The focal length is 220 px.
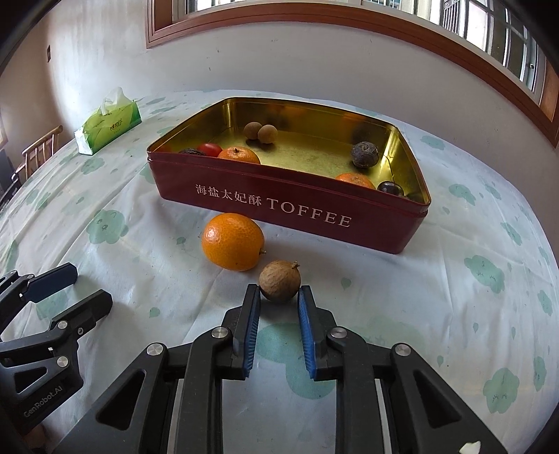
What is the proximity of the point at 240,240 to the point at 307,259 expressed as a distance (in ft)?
0.17

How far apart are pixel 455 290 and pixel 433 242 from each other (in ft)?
0.17

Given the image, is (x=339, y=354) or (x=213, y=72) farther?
(x=213, y=72)

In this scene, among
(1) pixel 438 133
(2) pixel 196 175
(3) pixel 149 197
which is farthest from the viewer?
(1) pixel 438 133

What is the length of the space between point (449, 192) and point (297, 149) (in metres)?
0.22

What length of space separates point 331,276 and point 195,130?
215 mm

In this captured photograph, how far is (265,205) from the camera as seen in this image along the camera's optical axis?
15.7 centimetres

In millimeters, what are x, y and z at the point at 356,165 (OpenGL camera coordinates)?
(90, 84, -230)

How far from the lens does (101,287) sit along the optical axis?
12.1 cm

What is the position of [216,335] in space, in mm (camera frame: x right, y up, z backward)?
(-25, -38, -75)

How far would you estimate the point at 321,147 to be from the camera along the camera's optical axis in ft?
0.84

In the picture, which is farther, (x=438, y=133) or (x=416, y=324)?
(x=438, y=133)

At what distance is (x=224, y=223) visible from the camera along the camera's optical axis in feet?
0.41

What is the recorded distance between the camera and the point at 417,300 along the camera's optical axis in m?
0.13

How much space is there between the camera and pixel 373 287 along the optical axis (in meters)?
0.14

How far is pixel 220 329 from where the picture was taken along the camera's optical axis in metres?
0.08

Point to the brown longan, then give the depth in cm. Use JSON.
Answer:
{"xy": [279, 281], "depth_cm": 11.4}

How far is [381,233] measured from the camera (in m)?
0.14
